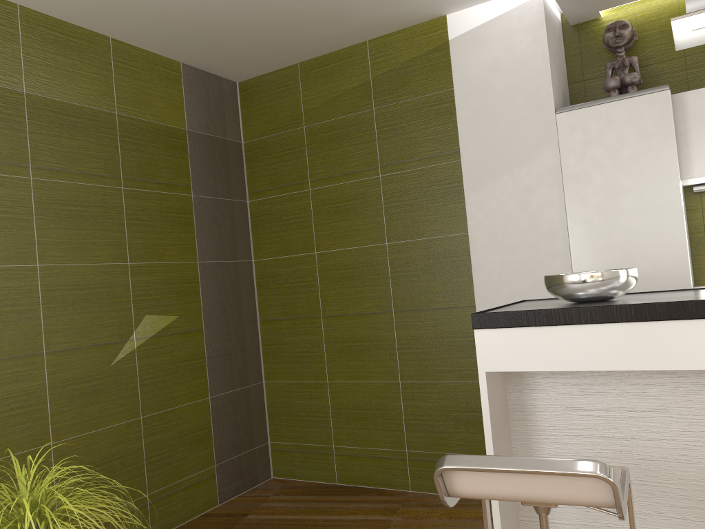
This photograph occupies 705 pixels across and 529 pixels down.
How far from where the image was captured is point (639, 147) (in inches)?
118

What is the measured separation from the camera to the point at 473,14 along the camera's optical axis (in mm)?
3413

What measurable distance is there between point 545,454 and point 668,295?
69 cm

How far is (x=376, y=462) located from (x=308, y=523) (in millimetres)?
631

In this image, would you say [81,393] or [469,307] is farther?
[469,307]

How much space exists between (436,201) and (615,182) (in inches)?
38.0

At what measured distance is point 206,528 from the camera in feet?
11.1

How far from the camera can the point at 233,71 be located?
13.3 ft

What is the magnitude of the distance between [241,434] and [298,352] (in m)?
0.64

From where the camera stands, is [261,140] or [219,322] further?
[261,140]

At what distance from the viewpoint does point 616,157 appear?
305cm

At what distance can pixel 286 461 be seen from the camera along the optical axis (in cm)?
412

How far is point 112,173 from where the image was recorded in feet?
10.8

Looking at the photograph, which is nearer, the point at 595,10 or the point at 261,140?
the point at 595,10

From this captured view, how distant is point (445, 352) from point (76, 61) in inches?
100

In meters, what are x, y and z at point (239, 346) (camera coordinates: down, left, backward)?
(0.54, 0.75, -4.03)

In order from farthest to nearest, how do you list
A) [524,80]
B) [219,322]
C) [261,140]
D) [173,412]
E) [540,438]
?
[261,140] → [219,322] → [173,412] → [524,80] → [540,438]

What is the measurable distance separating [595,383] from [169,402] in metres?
2.38

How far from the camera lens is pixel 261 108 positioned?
418 cm

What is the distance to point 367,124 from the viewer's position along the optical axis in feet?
12.3

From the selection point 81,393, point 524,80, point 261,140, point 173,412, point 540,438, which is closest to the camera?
point 540,438

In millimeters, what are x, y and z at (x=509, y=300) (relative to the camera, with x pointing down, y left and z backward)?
(198, -857, -3341)

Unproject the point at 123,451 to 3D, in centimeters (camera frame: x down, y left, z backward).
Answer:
(98, 119, -319)
